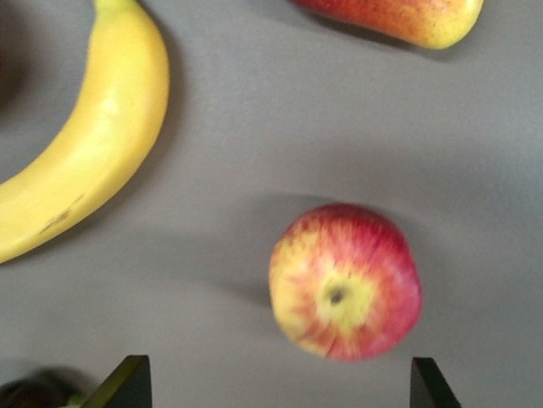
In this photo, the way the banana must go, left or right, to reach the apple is right.
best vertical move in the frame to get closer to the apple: up
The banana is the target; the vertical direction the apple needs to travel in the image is up.
